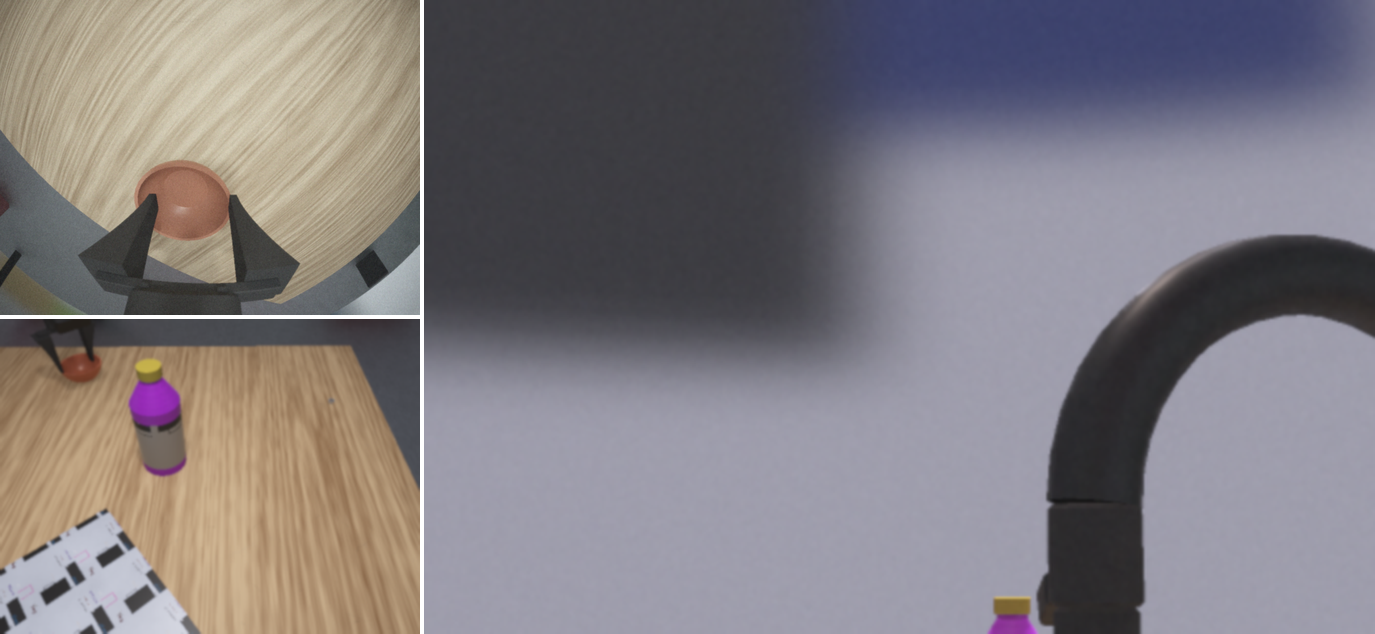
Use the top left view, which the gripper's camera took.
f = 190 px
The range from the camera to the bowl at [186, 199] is 174 mm.
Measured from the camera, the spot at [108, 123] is 147 mm away.
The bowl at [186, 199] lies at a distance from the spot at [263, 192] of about 76 mm.
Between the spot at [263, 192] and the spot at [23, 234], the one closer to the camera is the spot at [263, 192].
